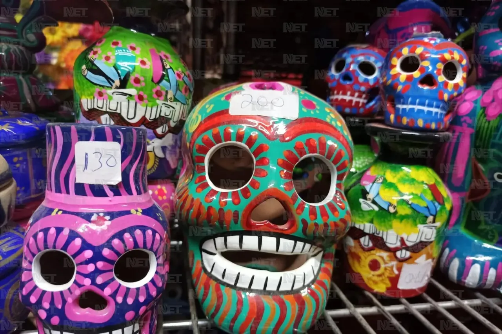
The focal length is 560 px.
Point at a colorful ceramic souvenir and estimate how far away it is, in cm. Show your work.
Location: (396, 215)
Edges: (386, 295), (407, 131)
Size in the image = √((407 - 386)² + (295 - 131)²) = 165 px
Actual size ≈ 13.9 cm
Depth = focal length × actual size / size in the image = 560 × 13.9 / 165 = 47.2 cm
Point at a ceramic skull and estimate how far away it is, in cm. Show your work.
Location: (422, 82)
Edges: (402, 127), (442, 38)
Size in the image = √((442 - 402)² + (127 - 38)²) = 98 px
Actual size ≈ 7.9 cm
Depth = focal length × actual size / size in the image = 560 × 7.9 / 98 = 45.1 cm
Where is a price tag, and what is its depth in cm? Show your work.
Location: (265, 104)
Edges: (230, 103), (298, 105)
Size in the image = √((298 - 230)² + (105 - 103)²) = 68 px
Actual size ≈ 4.9 cm
Depth = focal length × actual size / size in the image = 560 × 4.9 / 68 = 40.4 cm
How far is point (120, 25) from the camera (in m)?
0.488
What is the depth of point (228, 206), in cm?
39.2
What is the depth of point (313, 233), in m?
0.397
